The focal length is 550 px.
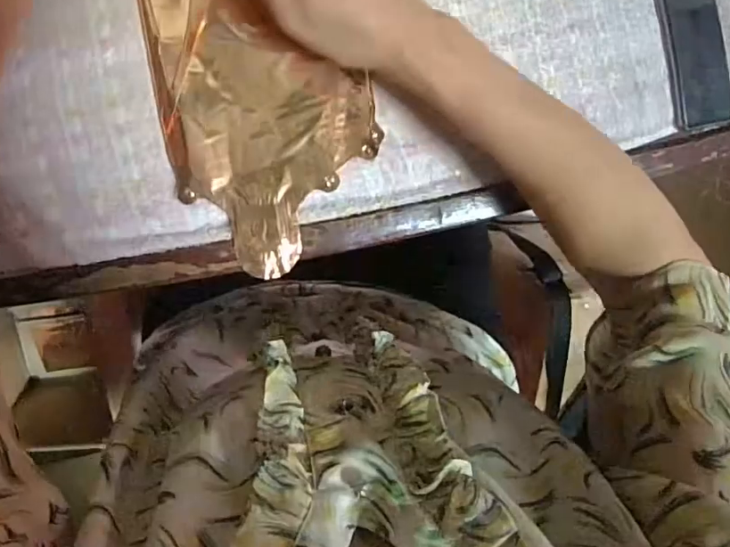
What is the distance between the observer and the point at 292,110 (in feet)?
1.071

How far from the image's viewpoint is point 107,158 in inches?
12.25

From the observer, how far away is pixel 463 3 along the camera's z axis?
0.334 metres

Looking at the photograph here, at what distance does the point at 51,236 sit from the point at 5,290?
52mm

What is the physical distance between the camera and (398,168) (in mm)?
349

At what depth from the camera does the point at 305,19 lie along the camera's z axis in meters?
0.271

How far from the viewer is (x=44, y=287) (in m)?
0.315

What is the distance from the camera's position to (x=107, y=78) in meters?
0.298

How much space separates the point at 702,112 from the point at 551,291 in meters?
0.285

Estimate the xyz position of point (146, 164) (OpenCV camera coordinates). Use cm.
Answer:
(-13.5, -6.7, 31.8)

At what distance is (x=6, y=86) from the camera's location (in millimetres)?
283

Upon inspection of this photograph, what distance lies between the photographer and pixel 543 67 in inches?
14.06

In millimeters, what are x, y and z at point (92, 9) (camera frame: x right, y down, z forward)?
(-168, -165, 285)

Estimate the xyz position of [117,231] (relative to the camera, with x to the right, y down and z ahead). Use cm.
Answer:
(-15.4, -2.4, 31.9)
